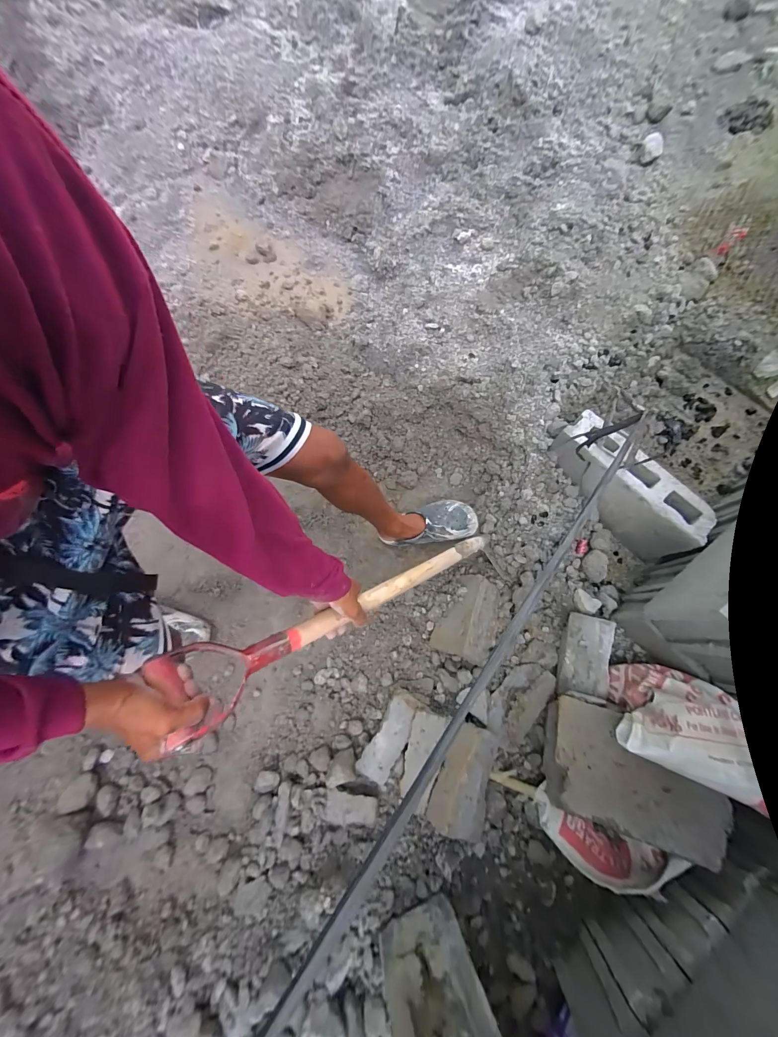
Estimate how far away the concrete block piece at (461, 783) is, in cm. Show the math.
Edges: (477, 726), (449, 838)
True span ≈ 25.2 cm
Span in pixels = sqrt((477 - 449)^2 + (838 - 726)^2) = 115 px
Focal length ≈ 340 px
Distance = focal length * true span / span in pixels = 340 * 25.2 / 115 = 74.5 cm
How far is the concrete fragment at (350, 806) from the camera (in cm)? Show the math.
Edges: (324, 808), (377, 808)
True span ≈ 11.9 cm
Span in pixels = 377 - 324 = 53 px
Distance = focal length * true span / span in pixels = 340 * 11.9 / 53 = 76.3 cm
